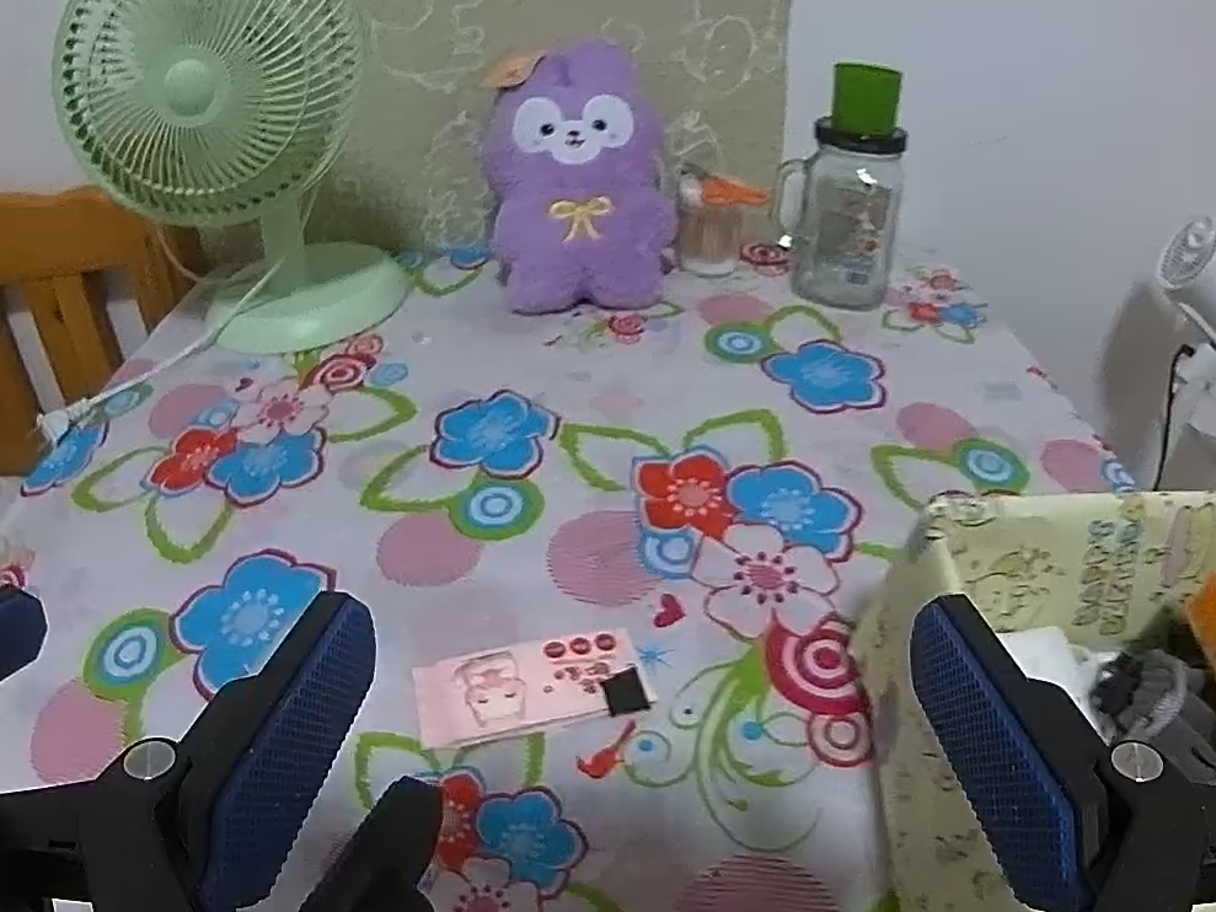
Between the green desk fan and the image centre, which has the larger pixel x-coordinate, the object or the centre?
the centre
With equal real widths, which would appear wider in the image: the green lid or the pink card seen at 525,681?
the pink card
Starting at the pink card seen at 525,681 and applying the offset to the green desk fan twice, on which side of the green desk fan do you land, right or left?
left
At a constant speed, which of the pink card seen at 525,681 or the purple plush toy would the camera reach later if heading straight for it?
the purple plush toy
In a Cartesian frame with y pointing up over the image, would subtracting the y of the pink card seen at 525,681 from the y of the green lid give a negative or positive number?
positive
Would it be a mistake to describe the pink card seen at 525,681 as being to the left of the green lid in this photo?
no
